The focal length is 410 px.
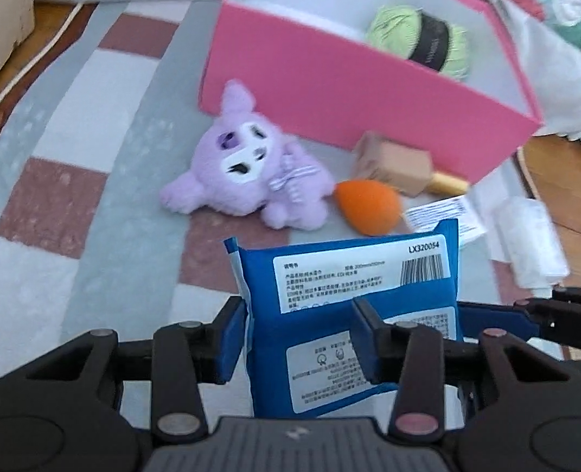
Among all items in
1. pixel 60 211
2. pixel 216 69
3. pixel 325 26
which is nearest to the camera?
pixel 60 211

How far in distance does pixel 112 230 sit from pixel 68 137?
0.09 meters

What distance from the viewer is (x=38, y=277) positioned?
212 mm

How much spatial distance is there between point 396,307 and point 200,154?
161mm

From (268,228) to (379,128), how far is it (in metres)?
0.12

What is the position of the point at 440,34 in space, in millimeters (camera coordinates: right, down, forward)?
(161, -215, 375)

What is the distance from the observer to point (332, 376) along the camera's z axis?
6.19 inches

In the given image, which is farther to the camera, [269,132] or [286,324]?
[269,132]

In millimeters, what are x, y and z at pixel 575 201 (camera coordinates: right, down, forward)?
(410, -45, 477)

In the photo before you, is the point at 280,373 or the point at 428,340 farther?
the point at 280,373

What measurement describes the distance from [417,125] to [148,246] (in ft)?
0.74

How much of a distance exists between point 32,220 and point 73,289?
5.7cm

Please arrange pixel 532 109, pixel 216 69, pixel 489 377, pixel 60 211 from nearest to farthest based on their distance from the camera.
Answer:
pixel 489 377 < pixel 60 211 < pixel 216 69 < pixel 532 109

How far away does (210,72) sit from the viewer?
0.28 metres

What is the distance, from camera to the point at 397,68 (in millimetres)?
260

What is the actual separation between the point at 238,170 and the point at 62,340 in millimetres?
153

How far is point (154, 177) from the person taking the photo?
273 millimetres

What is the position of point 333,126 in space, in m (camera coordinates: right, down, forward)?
(0.035, -0.089, 0.320)

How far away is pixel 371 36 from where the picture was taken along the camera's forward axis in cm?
40.4

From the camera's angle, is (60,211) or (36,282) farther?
(60,211)

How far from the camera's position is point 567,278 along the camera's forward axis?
38.7 centimetres

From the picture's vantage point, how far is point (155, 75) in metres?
0.32

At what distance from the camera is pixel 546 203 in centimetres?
44.0
